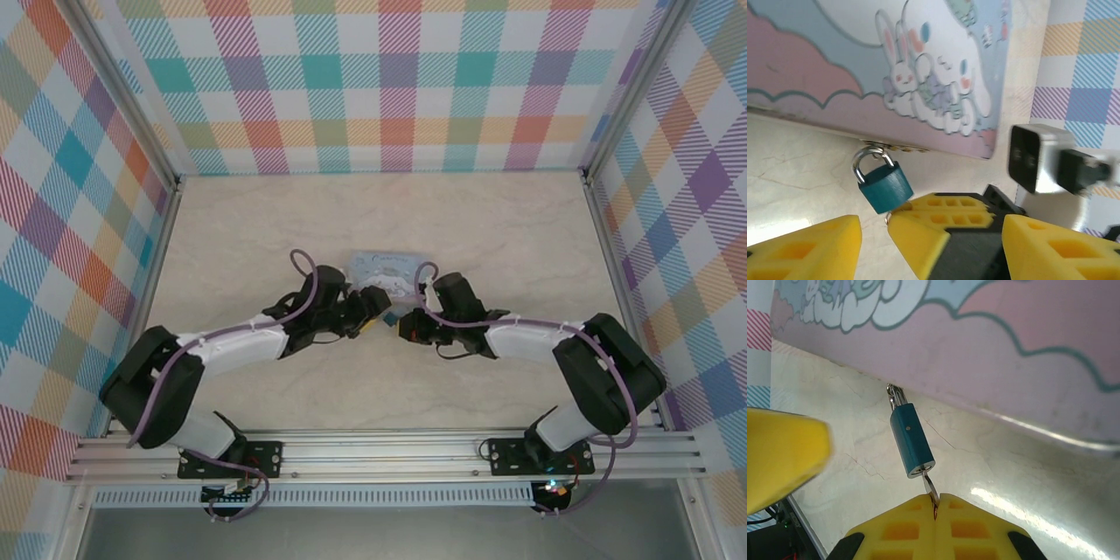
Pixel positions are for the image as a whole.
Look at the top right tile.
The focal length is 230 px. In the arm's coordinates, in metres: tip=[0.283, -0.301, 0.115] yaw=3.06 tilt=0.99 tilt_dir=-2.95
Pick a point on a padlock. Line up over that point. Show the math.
Padlock: at (884, 185)
Going straight down, the gripper lands at: (806, 177)
Gap right in the picture ≈ 0.011 m
Gap up in the picture ≈ 0.005 m (as if seen from straight overhead; perspective puts the point's pixel below the landing spot)
Picture right, in the arm's axes = (cos(yaw), sin(yaw)) = (cos(3.06), sin(3.06)) = (-0.997, 0.082)
Picture up, in the arm's axes = (-sin(yaw), cos(yaw)) = (-0.082, -0.997)
Move = gap right * picture right + gap up * picture up = 0.011 * (-0.997, 0.082) + 0.005 * (-0.082, -0.997) = (-0.011, -0.004) m
Target = tip + move = (0.283, -0.301) + (-0.011, -0.004) = (0.272, -0.305) m
Length of the move = sqrt((-0.011)^2 + (-0.004)^2) = 0.012 m
Lined up before the move (within 0.02 m)? 0.012 < 0.02, so yes
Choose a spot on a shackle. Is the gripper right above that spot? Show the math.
Shackle: at (867, 162)
Going straight down, the gripper lands at: (806, 177)
Gap right in the picture ≈ 0.048 m
Gap up in the picture ≈ -0.003 m
Picture right, in the arm's axes = (cos(yaw), sin(yaw)) = (cos(3.06), sin(3.06)) = (-0.997, 0.082)
Picture up, in the arm's axes = (-sin(yaw), cos(yaw)) = (-0.082, -0.997)
Move = gap right * picture right + gap up * picture up = 0.048 * (-0.997, 0.082) + (-0.003) * (-0.082, -0.997) = (-0.048, 0.007) m
Target = tip + move = (0.283, -0.301) + (-0.048, 0.007) = (0.235, -0.294) m
Length of the move = sqrt((-0.048)^2 + 0.007^2) = 0.049 m
Lined up (within 0.02 m)? 0.049 >= 0.02, so no
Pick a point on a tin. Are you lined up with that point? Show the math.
Tin: at (893, 70)
Going straight down, the gripper lands at: (806, 177)
Gap right in the picture ≈ 0.003 m
Gap up in the picture ≈ 0.062 m
Picture right, in the arm's axes = (cos(yaw), sin(yaw)) = (cos(3.06), sin(3.06)) = (-0.997, 0.082)
Picture up, in the arm's axes = (-sin(yaw), cos(yaw)) = (-0.082, -0.997)
Move = gap right * picture right + gap up * picture up = 0.003 * (-0.997, 0.082) + 0.062 * (-0.082, -0.997) = (-0.008, -0.062) m
Target = tip + move = (0.283, -0.301) + (-0.008, -0.062) = (0.275, -0.363) m
Length of the move = sqrt((-0.008)^2 + (-0.062)^2) = 0.063 m
Lined up (within 0.02 m)? 0.063 >= 0.02, so no
